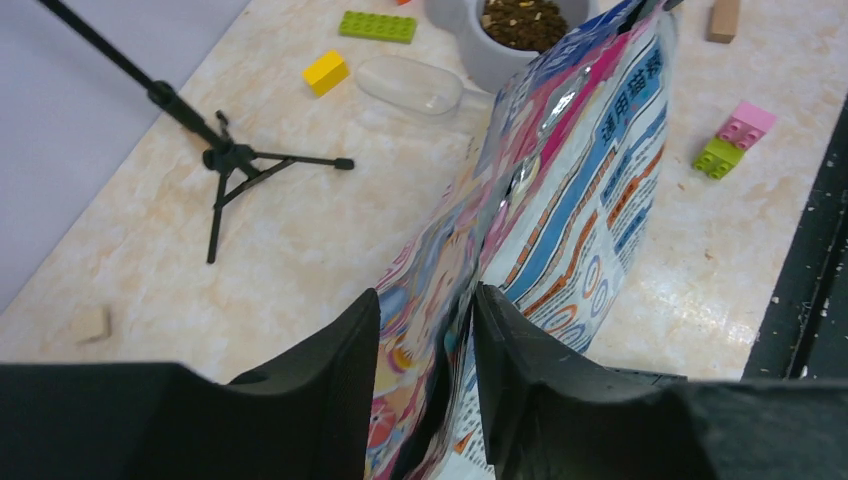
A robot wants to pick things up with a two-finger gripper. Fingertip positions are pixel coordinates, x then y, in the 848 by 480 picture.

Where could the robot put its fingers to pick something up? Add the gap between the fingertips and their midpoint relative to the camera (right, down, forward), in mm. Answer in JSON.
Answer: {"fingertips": [[302, 81], [355, 72]], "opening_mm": 67, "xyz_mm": [-125, -200, 527]}

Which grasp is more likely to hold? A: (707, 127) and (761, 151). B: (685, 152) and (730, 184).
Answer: A

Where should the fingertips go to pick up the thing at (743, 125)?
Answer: [[704, 128], [757, 157]]

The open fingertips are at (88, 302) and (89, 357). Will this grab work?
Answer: Yes

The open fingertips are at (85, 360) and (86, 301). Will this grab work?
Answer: Yes

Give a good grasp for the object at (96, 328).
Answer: [[68, 336], [125, 319]]

